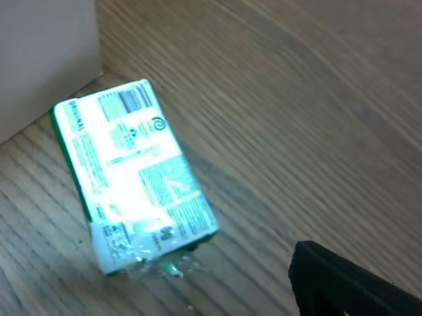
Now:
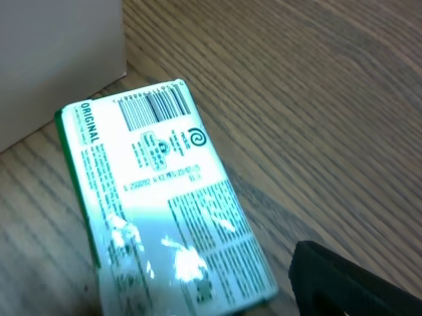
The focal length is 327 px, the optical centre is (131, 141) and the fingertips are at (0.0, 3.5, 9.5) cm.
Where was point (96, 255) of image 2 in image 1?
[88, 213]
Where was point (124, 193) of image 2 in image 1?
[106, 167]
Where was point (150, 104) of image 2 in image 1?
[122, 100]
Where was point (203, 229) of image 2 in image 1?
[164, 190]
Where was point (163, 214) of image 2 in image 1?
[135, 181]
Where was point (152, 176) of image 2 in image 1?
[126, 154]
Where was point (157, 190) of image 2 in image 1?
[130, 164]
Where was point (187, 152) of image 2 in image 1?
[151, 135]
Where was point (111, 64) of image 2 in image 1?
[90, 68]
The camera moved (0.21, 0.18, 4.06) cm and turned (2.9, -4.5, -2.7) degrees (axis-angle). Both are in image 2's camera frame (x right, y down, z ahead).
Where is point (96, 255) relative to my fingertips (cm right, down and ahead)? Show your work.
Match in image 1: (88, 213)
Lens distortion: small
Corrected for the turn = (88, 213) rotated by (-2.9, 4.5, 2.7) degrees = (110, 228)
Parallax in y = 228 - 255 = -27 px
Pixels from centre = 228 - 141 = 87 px
Depth = (focal length * move down - pixels from centre * move ahead) / parallax = (327 * 0.18 - 87 * 4.06) / (-27) = (58.86 - 353.22) / (-27) = -294.36 / (-27) = 10.9 cm
Right of the camera = (x - centre x) * depth / focal length = (96 - 131) * 10.9 / 327 = -1.2 cm
Down from the camera = (y - centre y) * depth / focal length = (255 - 141) * 10.9 / 327 = 3.8 cm
From the fingertips = (right, down, depth) - fingertips = (-1.2, 3.8, 10.9) - (0.0, 3.5, 9.5) = (-1.2, 0.3, 1.4) cm
Between the fingers? maybe
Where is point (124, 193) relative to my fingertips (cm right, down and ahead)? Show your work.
Match in image 1: (106, 167)
Lens distortion: small
Corrected for the turn = (106, 167) rotated by (-2.9, 4.5, 2.7) degrees = (130, 183)
Parallax in y = 183 - 193 = -10 px
Pixels from centre = 183 - 141 = 42 px
Depth = (focal length * move down - pixels from centre * move ahead) / parallax = (327 * 0.18 - 42 * 4.06) / (-10) = (58.86 - 170.52) / (-10) = -111.66 / (-10) = 11.2 cm
Right of the camera = (x - centre x) * depth / focal length = (124 - 131) * 11.2 / 327 = -0.2 cm
Down from the camera = (y - centre y) * depth / focal length = (193 - 141) * 11.2 / 327 = 1.8 cm
From the fingertips = (right, down, depth) - fingertips = (-0.2, 1.8, 11.2) - (0.0, 3.5, 9.5) = (-0.2, -1.7, 1.7) cm
Between the fingers? no
